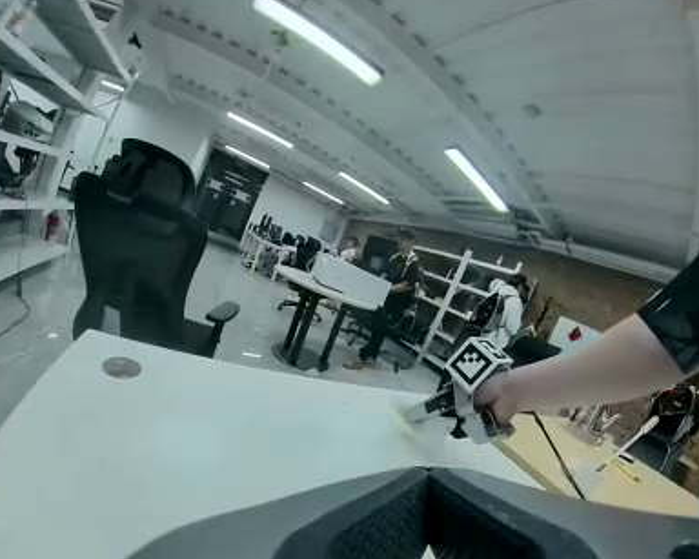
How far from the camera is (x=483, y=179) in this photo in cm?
281.3

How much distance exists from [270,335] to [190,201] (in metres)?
2.280

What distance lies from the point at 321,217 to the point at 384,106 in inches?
120.44

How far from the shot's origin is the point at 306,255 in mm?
4160

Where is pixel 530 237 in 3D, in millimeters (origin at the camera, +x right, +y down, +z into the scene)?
(2638, -733, 3572)

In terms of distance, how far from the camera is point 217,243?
592.9 cm

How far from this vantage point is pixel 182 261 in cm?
79.3

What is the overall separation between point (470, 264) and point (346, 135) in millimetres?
2885

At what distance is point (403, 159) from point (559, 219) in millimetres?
2530

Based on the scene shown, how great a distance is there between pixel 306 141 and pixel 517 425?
5753 mm

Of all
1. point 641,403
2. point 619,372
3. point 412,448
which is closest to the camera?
point 619,372

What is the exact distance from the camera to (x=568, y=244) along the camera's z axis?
297.7cm

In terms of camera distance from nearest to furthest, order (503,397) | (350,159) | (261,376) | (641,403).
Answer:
(503,397) → (261,376) → (641,403) → (350,159)

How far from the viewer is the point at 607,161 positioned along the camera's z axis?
5.871 feet

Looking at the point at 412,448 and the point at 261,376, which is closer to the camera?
the point at 412,448

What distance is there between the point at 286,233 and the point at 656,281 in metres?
6.278

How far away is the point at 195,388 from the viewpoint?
382mm

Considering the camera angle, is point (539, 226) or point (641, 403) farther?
point (539, 226)

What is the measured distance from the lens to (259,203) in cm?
582.0

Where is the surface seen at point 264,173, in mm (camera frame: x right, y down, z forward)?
(-1829, -2249, 5984)

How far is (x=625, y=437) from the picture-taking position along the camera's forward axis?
173.2 cm

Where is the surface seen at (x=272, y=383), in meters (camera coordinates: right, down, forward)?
(-0.147, 0.183, 0.485)

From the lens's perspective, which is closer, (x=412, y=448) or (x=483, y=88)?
(x=412, y=448)
